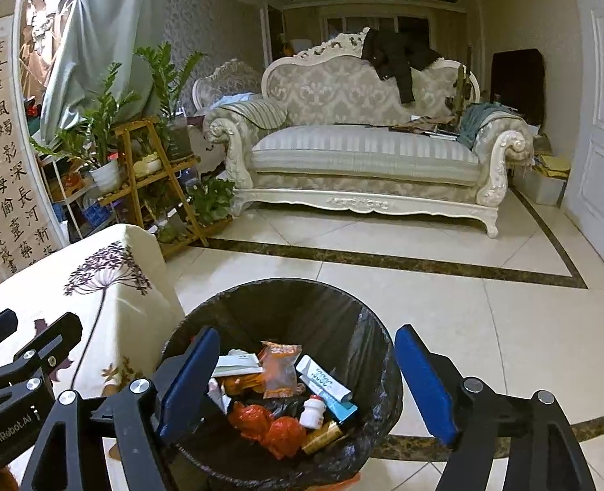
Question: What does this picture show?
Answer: A robot gripper is positioned over an open bin holding assorted items, in a living room with an ornate sofa and potted plants.

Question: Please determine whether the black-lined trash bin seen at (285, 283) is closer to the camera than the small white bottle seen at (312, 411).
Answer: No.

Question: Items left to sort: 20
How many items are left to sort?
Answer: 20 items

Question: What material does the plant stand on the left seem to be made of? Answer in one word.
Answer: Wood

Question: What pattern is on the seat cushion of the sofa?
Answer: The seat cushion has a striped pattern.

